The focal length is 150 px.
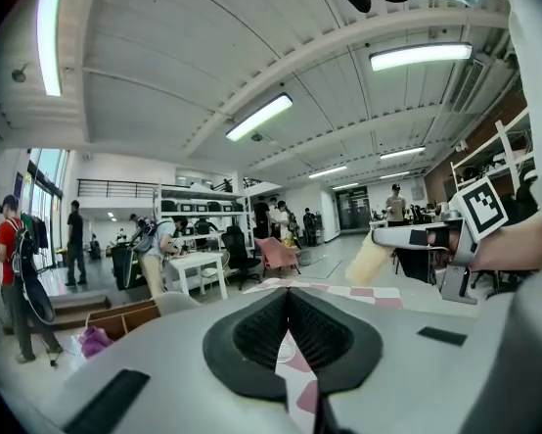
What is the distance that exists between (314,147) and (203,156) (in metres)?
2.574

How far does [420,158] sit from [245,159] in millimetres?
5908

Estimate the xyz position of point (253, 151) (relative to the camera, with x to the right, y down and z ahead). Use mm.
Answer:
(-430, -1575, 3385)

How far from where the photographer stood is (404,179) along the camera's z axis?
4.542m

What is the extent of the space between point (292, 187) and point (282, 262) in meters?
3.892

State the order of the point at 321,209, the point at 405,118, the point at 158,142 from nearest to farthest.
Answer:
1. the point at 405,118
2. the point at 158,142
3. the point at 321,209

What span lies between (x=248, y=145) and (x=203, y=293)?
9.964 ft

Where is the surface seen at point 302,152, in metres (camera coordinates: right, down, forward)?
(0.745, -1.562, 3.318)

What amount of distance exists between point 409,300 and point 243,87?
3.403 m

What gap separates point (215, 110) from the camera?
1.857 metres

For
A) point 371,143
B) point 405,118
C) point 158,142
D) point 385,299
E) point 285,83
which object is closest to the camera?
point 385,299

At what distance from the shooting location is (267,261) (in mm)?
2754

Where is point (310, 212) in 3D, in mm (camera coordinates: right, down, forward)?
(1559, -193, 5666)

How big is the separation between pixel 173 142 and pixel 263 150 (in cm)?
198.1

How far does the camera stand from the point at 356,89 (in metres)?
1.543

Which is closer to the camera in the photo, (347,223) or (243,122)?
(243,122)

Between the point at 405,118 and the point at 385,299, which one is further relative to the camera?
the point at 405,118

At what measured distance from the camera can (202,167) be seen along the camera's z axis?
127.42 inches

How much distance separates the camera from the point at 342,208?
5570 millimetres

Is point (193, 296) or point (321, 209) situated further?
point (321, 209)

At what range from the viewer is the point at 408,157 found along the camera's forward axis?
3.595m

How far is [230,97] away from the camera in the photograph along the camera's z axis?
5.667ft

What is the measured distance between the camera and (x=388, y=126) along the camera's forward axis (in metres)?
2.302
